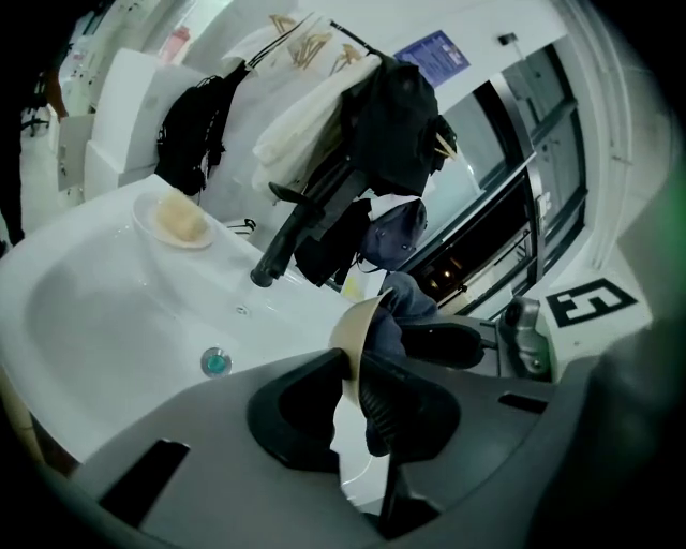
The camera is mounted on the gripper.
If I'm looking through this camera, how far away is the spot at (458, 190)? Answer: 1.217 meters
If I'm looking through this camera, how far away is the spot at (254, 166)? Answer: 0.770 meters
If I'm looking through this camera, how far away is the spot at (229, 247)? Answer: 0.265 meters
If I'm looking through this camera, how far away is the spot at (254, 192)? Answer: 0.853 meters
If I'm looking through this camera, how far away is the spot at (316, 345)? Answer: 0.304 meters
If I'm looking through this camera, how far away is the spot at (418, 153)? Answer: 0.482 meters
